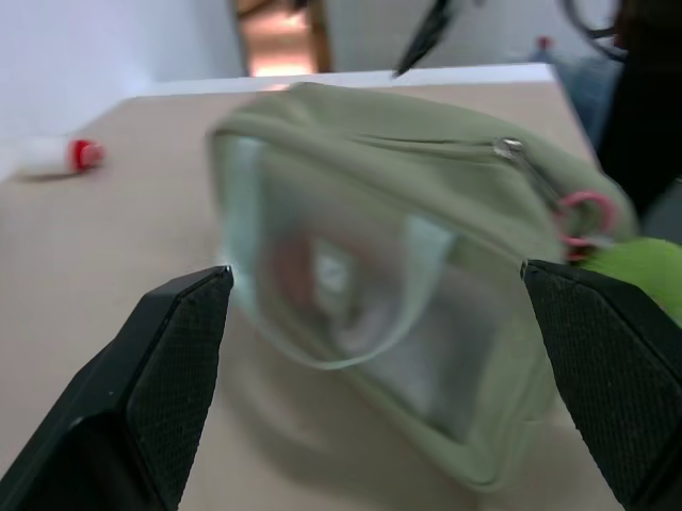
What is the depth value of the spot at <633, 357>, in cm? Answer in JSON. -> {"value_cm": 6.5}
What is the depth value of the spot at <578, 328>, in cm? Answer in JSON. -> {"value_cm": 8.0}
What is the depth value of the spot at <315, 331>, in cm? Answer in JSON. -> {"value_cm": 25.2}
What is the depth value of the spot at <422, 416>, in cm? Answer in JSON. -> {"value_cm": 21.4}
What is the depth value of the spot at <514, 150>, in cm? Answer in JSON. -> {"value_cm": 16.3}
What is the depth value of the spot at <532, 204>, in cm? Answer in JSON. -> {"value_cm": 15.9}
